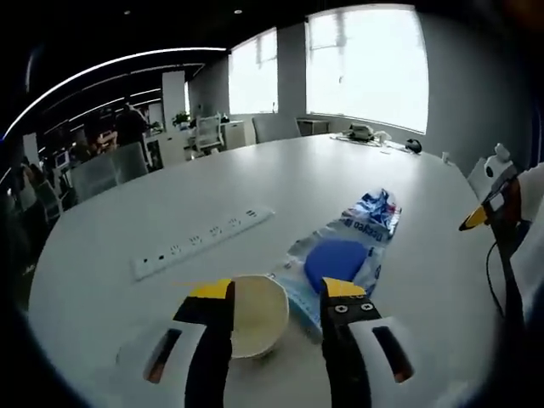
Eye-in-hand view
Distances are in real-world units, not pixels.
distance from the spot at pixel column 146, row 175 to the spot at pixel column 316, row 109: 2.45 m
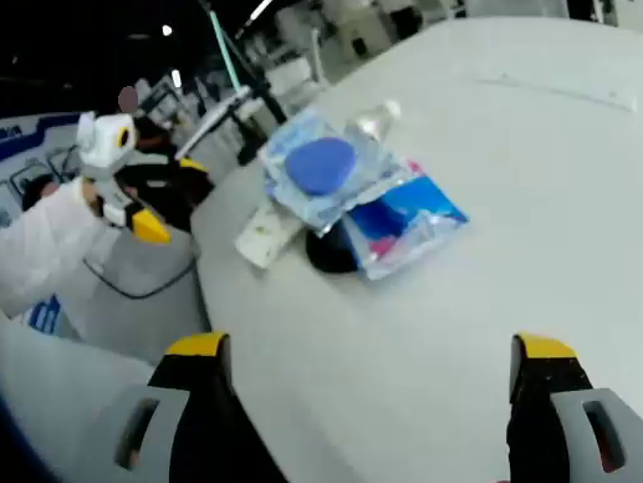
distance from the spot at pixel column 325, row 430 to the spot at pixel column 486, row 290: 0.17 m
